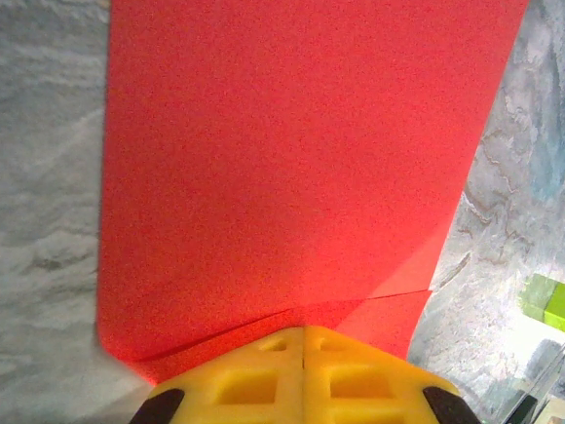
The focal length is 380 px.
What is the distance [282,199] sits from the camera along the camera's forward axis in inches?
3.01

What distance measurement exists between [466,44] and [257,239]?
8.3 cm

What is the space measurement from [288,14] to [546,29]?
0.13 metres

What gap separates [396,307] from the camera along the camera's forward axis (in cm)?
12.2

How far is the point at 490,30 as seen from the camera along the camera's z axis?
11.2 centimetres

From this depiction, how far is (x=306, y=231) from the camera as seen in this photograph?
0.08 m

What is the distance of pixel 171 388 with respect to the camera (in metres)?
0.07

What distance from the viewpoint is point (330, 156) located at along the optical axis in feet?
0.27

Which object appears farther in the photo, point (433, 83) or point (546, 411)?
point (546, 411)

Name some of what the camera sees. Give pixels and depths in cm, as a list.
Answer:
- green block (554, 302): 32.3 cm
- red paper (299, 145): 7.5 cm

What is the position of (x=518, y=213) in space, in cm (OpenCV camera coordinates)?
(11.9, 0.1, 18.8)

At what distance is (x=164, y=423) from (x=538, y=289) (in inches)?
11.98

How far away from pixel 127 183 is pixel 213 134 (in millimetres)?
15

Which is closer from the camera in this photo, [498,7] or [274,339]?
[274,339]

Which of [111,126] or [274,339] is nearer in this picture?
[111,126]

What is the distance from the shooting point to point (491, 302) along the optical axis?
203mm

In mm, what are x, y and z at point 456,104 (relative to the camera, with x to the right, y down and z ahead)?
(52, -32, 111)

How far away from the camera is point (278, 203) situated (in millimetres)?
76
